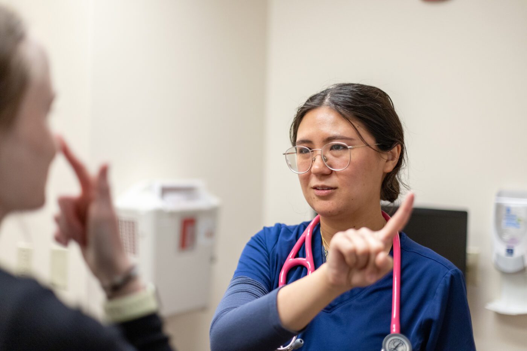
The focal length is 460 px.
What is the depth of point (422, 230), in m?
1.731
